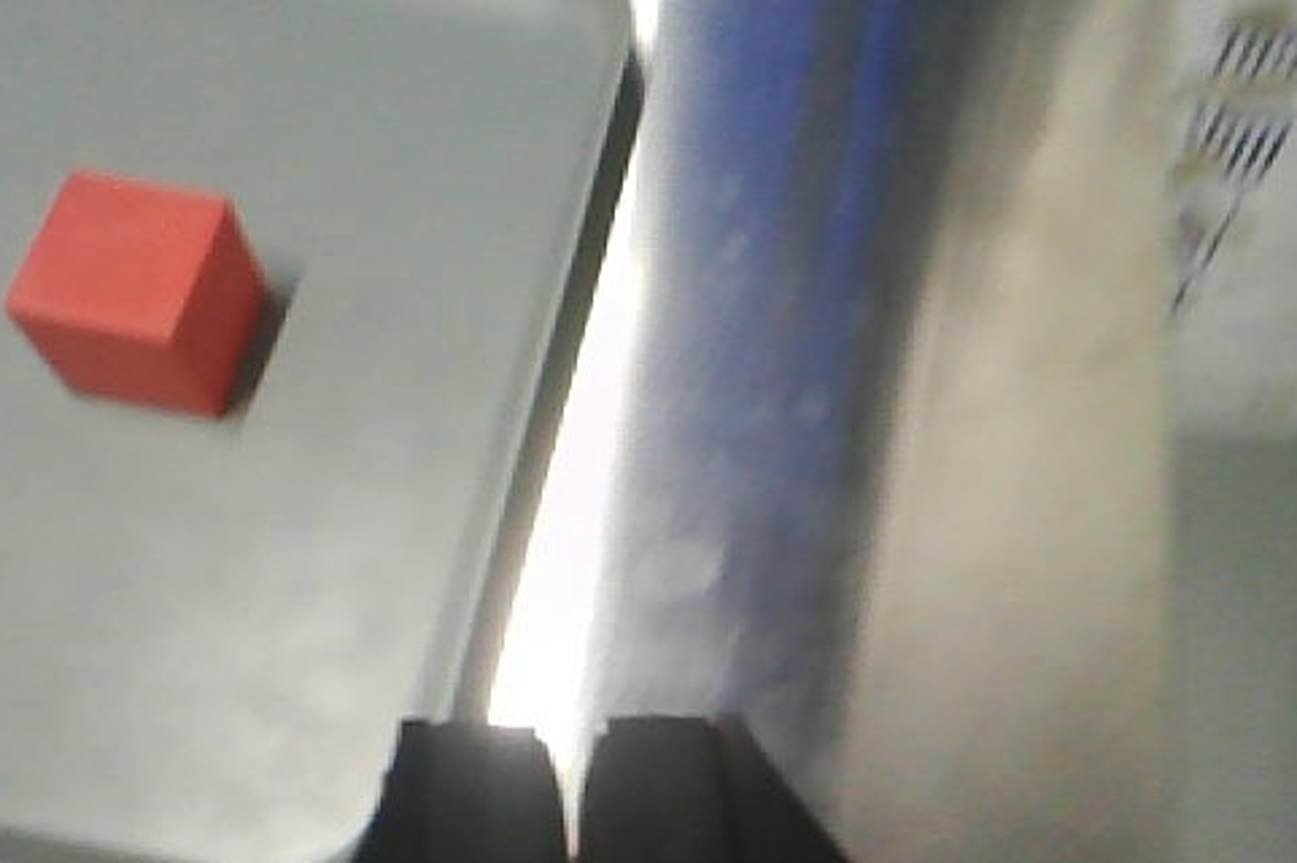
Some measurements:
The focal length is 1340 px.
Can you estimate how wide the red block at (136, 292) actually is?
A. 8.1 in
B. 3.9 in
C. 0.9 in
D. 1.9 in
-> D. 1.9 in
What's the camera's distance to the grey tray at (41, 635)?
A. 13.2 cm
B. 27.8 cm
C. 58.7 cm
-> B. 27.8 cm
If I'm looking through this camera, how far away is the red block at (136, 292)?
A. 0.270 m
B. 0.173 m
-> A. 0.270 m
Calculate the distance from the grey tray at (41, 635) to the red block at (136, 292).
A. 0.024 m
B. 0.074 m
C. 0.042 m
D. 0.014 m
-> B. 0.074 m
